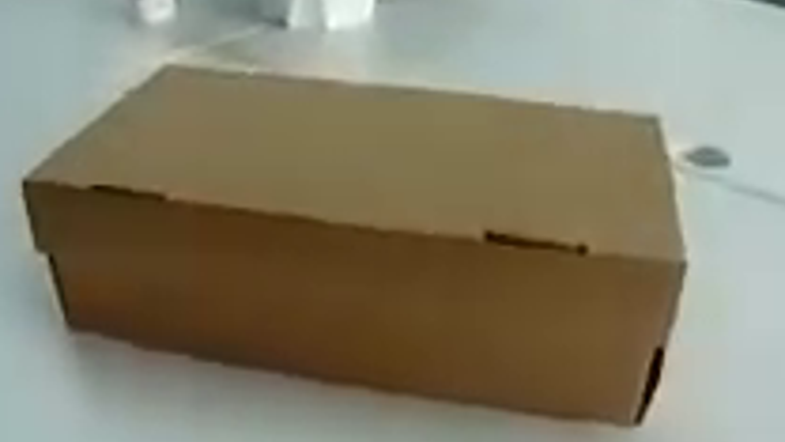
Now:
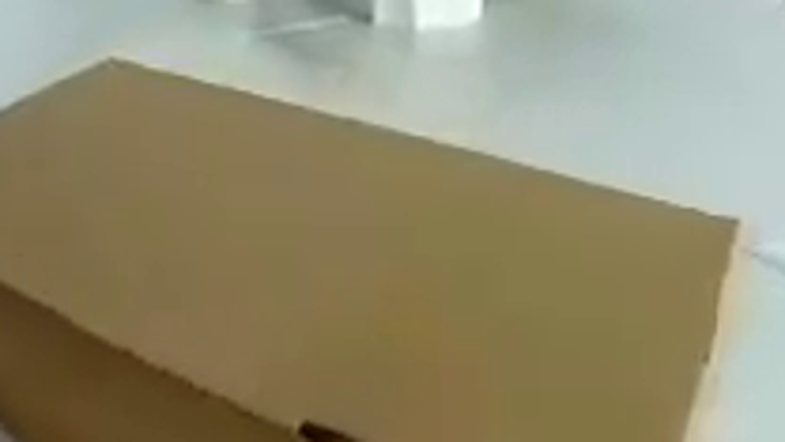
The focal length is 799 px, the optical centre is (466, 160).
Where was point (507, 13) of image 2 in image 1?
[398, 7]
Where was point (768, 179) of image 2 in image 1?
[643, 106]
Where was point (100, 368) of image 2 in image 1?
[315, 248]
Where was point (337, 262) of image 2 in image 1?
[441, 161]
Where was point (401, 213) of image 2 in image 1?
[460, 131]
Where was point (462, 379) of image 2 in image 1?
[551, 204]
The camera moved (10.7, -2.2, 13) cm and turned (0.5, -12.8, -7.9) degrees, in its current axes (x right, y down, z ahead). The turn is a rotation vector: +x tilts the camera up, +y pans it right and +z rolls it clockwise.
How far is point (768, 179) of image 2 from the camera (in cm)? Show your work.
In image 1: (643, 106)
Lens distortion: too large to triangulate
Depth by eye ≈ 50.7 cm
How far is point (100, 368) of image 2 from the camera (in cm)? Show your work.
In image 1: (315, 248)
Lens distortion: too large to triangulate
Depth by eye ≈ 19.8 cm
